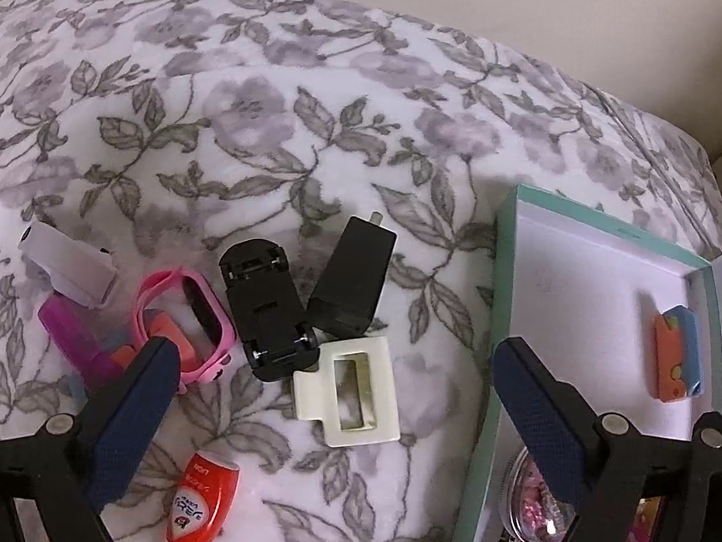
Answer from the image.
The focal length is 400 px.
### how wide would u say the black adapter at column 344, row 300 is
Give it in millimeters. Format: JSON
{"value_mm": 28}

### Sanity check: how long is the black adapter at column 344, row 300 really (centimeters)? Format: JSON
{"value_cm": 6}

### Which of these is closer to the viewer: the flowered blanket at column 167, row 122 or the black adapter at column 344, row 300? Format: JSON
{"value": "black adapter"}

